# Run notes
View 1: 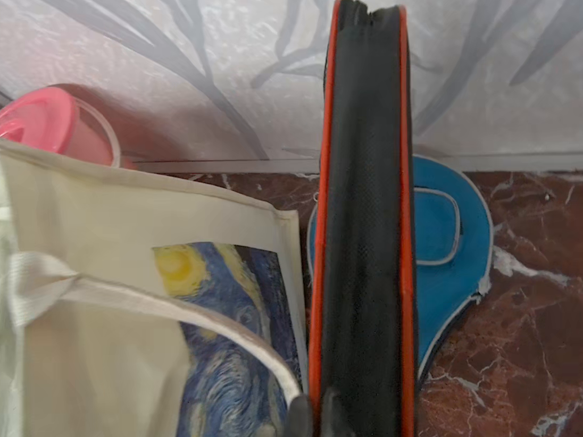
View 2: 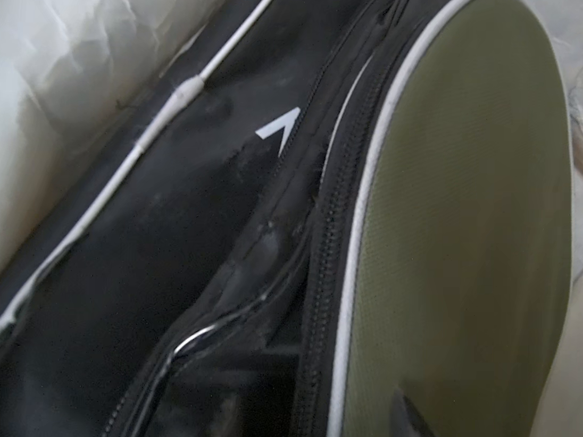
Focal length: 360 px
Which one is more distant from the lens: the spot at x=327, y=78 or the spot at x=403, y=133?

spot at x=327, y=78

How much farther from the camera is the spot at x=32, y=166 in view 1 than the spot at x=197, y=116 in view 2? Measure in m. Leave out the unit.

0.115

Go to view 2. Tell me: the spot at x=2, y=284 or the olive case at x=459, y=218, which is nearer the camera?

spot at x=2, y=284

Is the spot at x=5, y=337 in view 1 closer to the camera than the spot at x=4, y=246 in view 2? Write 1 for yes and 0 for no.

0

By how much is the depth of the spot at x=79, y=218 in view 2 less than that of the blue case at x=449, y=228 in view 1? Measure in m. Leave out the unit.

0.252

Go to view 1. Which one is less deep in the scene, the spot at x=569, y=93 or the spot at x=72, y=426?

spot at x=72, y=426

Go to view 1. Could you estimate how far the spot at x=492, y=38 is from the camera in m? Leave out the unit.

0.294

